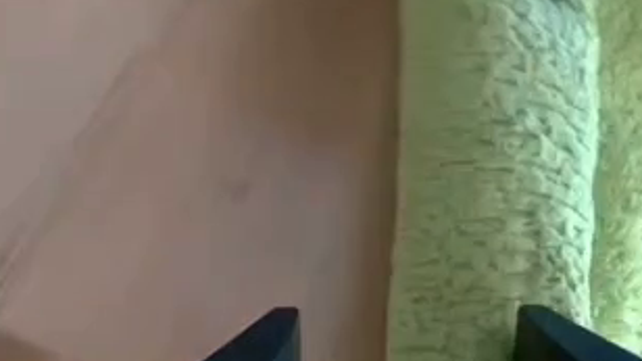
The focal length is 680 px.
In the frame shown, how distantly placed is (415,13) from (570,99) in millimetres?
37

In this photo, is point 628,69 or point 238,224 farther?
point 628,69

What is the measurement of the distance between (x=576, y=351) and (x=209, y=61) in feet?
0.329

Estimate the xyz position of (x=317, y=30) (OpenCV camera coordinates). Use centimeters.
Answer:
(-0.1, -3.5, 16.2)

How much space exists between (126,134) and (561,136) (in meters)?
0.088

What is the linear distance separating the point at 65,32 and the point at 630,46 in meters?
0.138

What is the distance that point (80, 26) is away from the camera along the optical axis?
5.70 inches

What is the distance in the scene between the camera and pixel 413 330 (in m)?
0.122

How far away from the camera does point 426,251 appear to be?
0.414 feet

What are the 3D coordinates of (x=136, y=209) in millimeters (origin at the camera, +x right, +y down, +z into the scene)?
(-37, 6, 137)

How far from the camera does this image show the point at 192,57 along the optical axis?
0.493ft

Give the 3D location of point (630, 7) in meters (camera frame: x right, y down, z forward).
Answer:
(0.083, -0.046, 0.180)

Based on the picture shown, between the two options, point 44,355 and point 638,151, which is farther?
point 638,151

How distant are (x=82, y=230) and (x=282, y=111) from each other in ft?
0.163

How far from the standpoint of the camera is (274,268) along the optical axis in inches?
5.58

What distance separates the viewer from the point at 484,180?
127mm

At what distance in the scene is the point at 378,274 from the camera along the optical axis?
14.8 cm

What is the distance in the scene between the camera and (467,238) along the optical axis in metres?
0.124

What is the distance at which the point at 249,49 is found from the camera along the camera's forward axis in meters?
0.155
